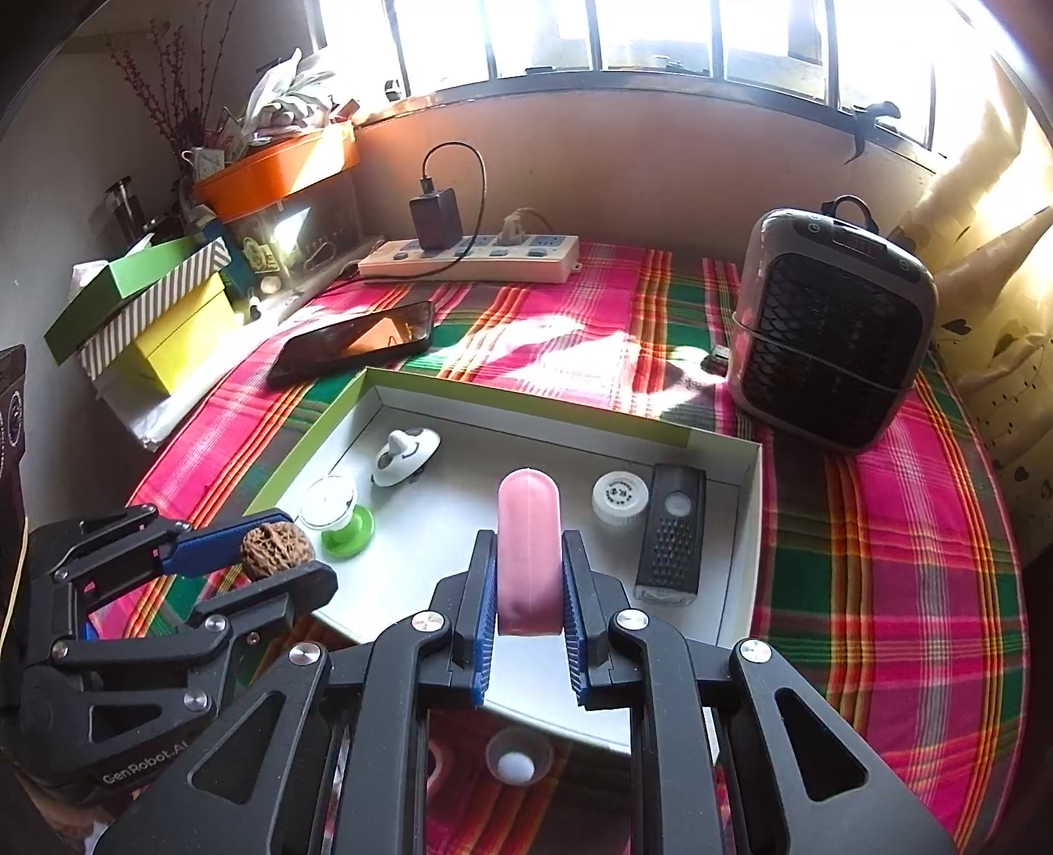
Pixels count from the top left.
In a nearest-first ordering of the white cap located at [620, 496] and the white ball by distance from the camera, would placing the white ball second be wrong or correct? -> wrong
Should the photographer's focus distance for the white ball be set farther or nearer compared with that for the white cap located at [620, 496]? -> nearer
